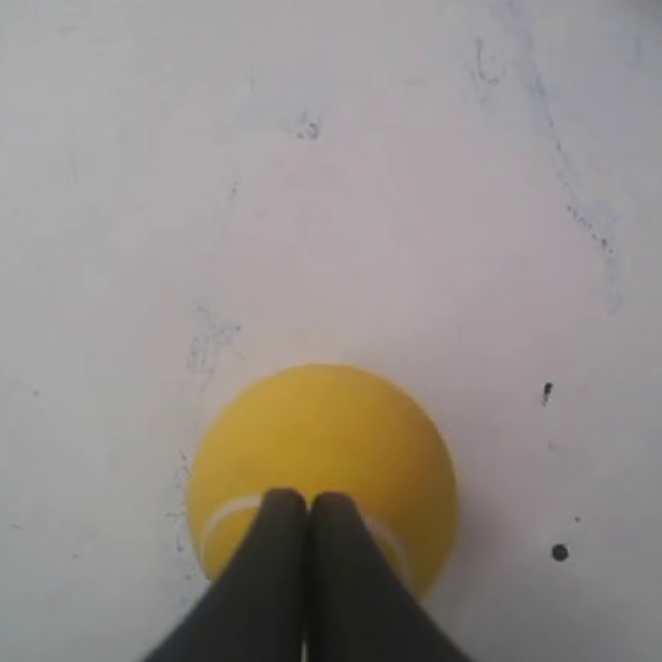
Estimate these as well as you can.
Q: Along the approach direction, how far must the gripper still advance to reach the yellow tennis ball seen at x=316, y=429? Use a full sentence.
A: For the fingertips to be even with the yellow tennis ball seen at x=316, y=429, the arm must advance 0.035 meters.
